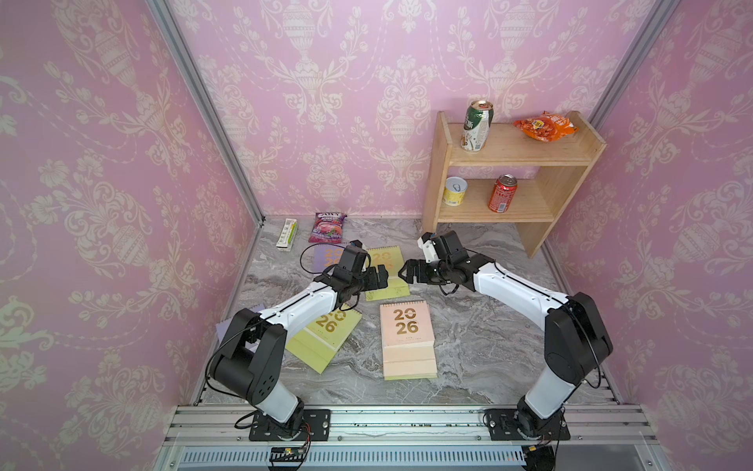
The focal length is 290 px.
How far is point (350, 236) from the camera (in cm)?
116.9
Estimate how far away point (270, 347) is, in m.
0.449
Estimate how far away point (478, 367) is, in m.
0.848
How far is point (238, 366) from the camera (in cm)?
45.9
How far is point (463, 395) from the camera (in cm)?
80.3
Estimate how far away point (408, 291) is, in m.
1.000
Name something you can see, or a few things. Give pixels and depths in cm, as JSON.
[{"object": "aluminium front rail", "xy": [371, 438], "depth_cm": 74.2}, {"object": "green white gum box", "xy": [286, 239], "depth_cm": 109.5}]
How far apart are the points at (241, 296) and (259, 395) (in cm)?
62.2
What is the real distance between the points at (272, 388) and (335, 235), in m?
0.698
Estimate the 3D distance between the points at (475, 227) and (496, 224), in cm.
9.6
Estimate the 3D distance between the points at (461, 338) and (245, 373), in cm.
64.9
